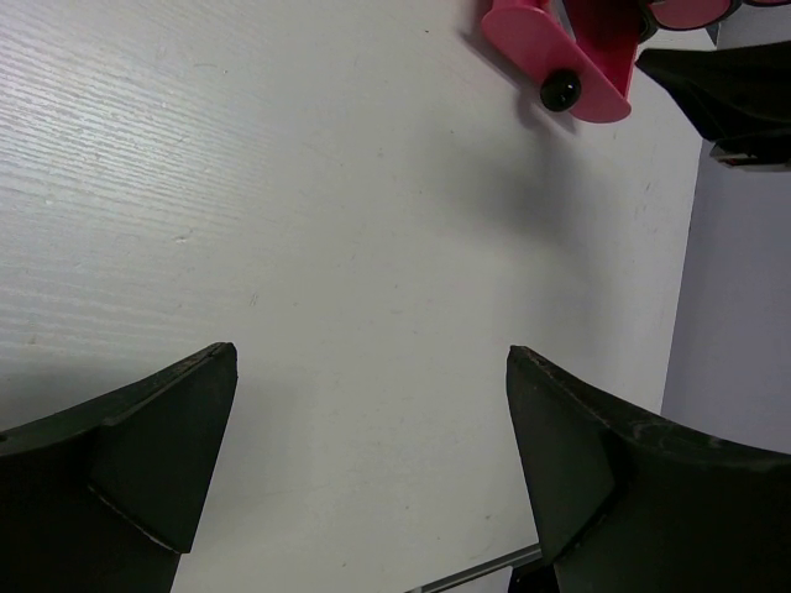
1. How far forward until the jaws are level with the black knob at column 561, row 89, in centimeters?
around 27.4 centimeters
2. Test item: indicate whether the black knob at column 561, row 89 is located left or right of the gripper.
right
